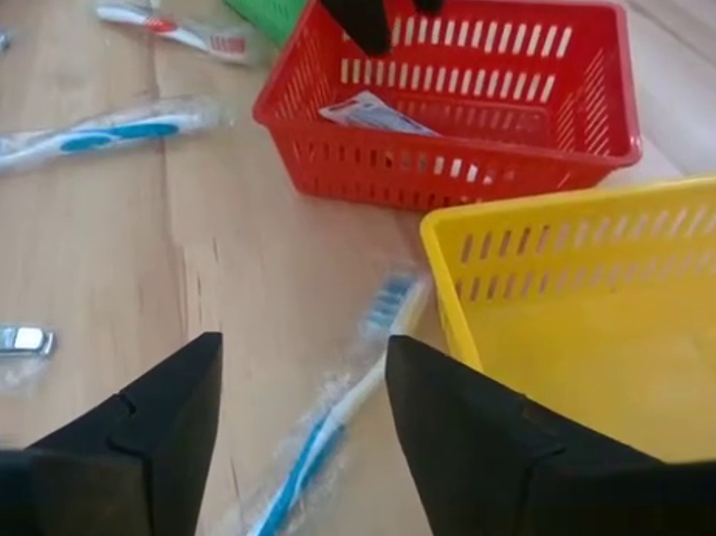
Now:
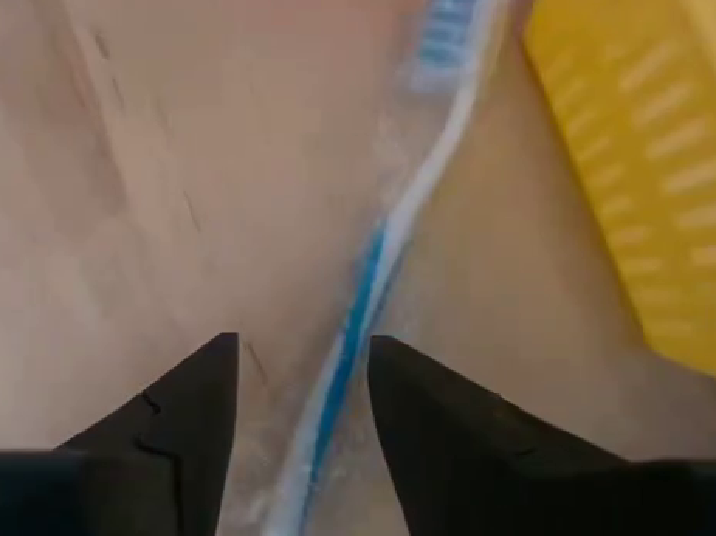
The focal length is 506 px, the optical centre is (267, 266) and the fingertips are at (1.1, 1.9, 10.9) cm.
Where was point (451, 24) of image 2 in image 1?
[388, 303]
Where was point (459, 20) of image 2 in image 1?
[393, 302]
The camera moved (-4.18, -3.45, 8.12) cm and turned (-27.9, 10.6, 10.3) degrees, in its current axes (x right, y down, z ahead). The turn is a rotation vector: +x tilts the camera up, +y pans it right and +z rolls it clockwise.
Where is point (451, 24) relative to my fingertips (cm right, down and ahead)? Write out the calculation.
Same point in image 1: (388, 303)
Lens distortion: small
Corrected for the turn = (388, 303) rotated by (27.9, -10.6, -10.3) degrees = (279, 31)
Parallax in x = 279 − 451 = -172 px
Pixels from centre = 279 − 267 = 12 px
Depth = (focal length × move right − pixels from centre × move ahead) ÷ parallax = (506 × (-4.18) − 12 × 8.12) ÷ (-172) = (-2115.08 − 97.44) ÷ (-172) = -2212.52 ÷ (-172) = 12.9 cm
Right of the camera = (x − centre x) × depth ÷ focal length = (451 − 267) × 12.9 ÷ 506 = 4.7 cm
Down from the camera = (y − centre y) × depth ÷ focal length = (24 − 266) × 12.9 ÷ 506 = -6.2 cm
From the fingertips = (right, down, depth) − fingertips = (4.7, -6.2, 12.9) − (1.1, 1.9, 10.9) = (3.6, -8.1, 2.0) cm
Is that point where the fingertips would close? no
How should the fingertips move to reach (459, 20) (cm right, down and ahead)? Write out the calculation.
Same point in image 1: (393, 302)
Lens distortion: small
Corrected for the turn = (393, 302) rotated by (27.9, -10.6, -10.3) degrees = (284, 29)
Parallax in x = 284 − 459 = -175 px
Pixels from centre = 284 − 267 = 17 px
Depth = (focal length × move right − pixels from centre × move ahead) ÷ parallax = (506 × (-4.18) − 17 × 8.12) ÷ (-175) = (-2115.08 − 138.04) ÷ (-175) = -2253.12 ÷ (-175) = 12.9 cm
Right of the camera = (x − centre x) × depth ÷ focal length = (459 − 267) × 12.9 ÷ 506 = 4.9 cm
Down from the camera = (y − centre y) × depth ÷ focal length = (20 − 266) × 12.9 ÷ 506 = -6.3 cm
From the fingertips = (right, down, depth) − fingertips = (4.9, -6.3, 12.9) − (1.1, 1.9, 10.9) = (3.8, -8.2, 2.0) cm
Is that point where the fingertips would close? no
